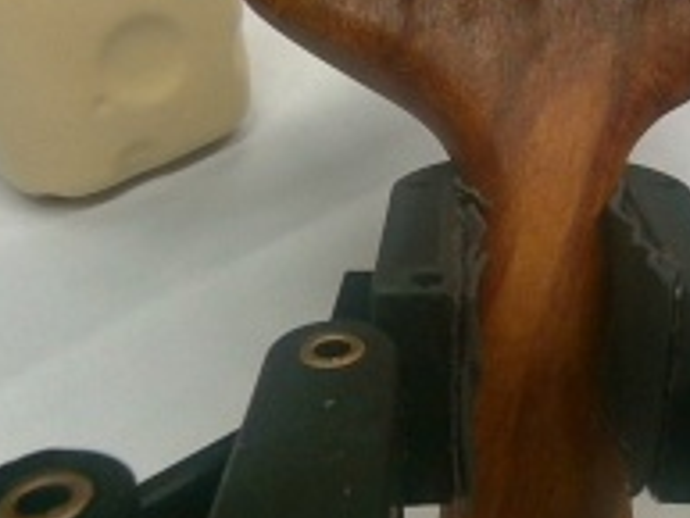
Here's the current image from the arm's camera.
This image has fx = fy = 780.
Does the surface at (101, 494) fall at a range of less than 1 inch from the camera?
No.
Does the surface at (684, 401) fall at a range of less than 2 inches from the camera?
No.
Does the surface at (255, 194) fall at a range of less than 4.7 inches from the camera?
No.
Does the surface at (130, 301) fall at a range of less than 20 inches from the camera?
Yes.
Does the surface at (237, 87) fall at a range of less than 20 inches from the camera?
Yes.
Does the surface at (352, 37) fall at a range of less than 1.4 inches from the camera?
No.
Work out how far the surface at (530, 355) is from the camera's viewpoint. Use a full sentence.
Looking through the camera, the surface at (530, 355) is about 3.4 inches away.
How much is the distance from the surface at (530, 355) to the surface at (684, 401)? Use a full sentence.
The vector from the surface at (530, 355) to the surface at (684, 401) has a length of 0.8 inches.
